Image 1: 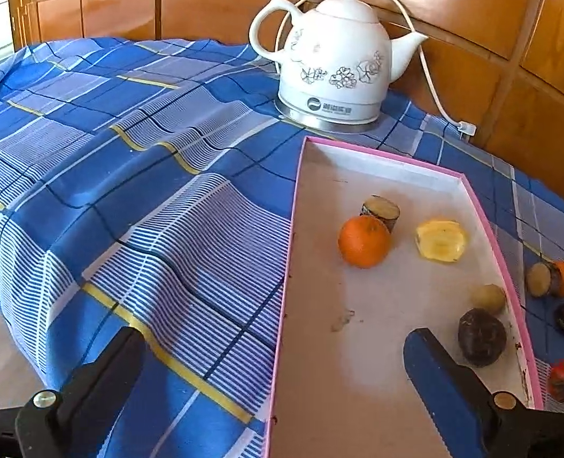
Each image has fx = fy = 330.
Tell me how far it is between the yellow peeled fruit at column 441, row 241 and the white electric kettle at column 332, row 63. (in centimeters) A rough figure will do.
approx. 24cm
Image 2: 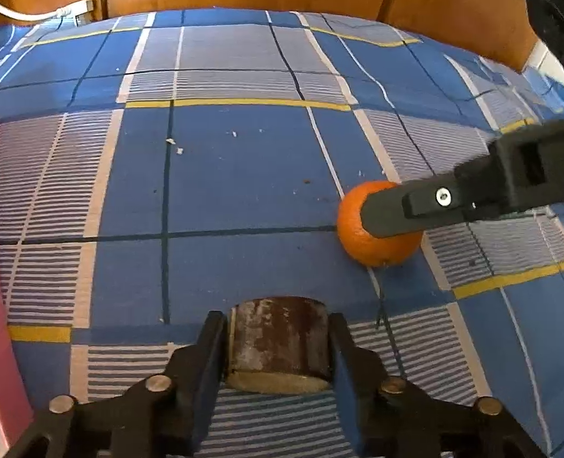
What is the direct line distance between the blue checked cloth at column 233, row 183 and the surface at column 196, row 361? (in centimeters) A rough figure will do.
approx. 11cm
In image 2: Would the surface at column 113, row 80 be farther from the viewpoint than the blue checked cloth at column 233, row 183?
yep
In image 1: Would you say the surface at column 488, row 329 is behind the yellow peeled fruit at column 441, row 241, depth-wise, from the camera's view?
nope
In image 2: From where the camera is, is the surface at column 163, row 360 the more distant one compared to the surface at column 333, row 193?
nope
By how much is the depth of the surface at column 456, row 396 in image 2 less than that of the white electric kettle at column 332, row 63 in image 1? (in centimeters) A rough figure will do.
24cm
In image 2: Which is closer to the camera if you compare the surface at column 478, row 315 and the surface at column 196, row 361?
the surface at column 196, row 361
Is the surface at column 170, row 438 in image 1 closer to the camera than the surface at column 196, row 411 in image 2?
nope
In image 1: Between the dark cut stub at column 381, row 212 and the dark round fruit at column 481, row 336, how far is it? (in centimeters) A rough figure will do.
approx. 13cm
